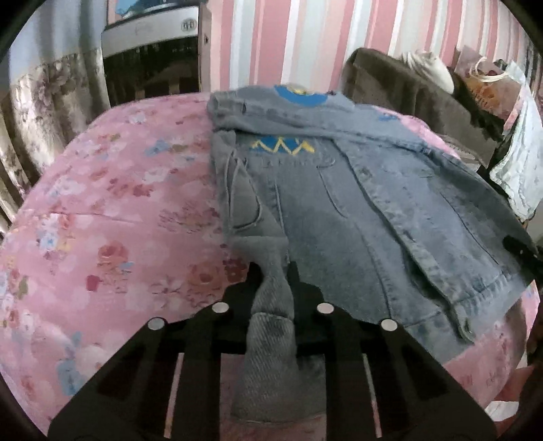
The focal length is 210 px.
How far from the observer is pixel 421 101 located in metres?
0.483

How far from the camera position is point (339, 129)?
1.011 ft

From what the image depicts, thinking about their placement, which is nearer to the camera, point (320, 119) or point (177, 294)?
point (177, 294)

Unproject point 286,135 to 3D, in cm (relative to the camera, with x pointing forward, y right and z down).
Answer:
(29.1, 2.2, -12.0)

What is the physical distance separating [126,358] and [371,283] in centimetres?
15.5

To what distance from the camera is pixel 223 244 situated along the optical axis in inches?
6.61

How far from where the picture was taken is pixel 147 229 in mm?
169

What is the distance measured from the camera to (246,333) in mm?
67

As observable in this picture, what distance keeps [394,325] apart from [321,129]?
30.0 centimetres

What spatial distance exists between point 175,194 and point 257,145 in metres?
0.130

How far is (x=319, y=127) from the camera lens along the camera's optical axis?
0.300m

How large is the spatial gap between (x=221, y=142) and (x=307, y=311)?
7.96 inches

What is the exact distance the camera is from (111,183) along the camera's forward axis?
8.14 inches

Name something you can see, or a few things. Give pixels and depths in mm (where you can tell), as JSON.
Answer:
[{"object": "pink floral bedspread", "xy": [112, 217], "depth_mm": 173}, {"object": "light-blue denim jacket", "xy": [339, 210], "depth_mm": 198}, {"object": "flowered curtain", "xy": [44, 111]}]

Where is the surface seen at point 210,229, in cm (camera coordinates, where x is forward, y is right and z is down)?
(17.7, -5.3, 1.0)

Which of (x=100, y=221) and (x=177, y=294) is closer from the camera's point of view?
(x=177, y=294)

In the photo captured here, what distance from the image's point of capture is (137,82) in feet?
1.635

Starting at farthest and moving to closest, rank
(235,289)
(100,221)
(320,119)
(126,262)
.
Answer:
(320,119) > (100,221) > (126,262) > (235,289)
